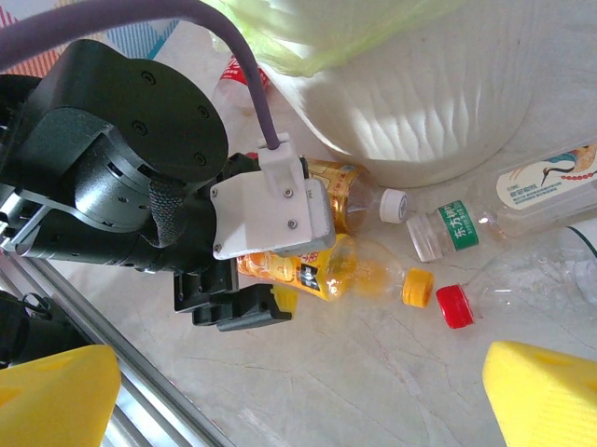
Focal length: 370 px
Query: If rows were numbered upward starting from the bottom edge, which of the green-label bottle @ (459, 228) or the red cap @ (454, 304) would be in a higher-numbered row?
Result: The green-label bottle.
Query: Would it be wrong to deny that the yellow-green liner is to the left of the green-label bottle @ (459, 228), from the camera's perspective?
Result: Yes.
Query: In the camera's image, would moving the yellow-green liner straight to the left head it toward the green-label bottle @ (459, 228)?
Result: No.
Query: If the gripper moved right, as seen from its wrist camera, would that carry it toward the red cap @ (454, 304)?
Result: Yes.
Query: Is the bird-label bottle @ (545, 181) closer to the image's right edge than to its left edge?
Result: Yes.
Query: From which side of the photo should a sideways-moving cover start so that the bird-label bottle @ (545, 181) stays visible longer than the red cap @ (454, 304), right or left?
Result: Left.
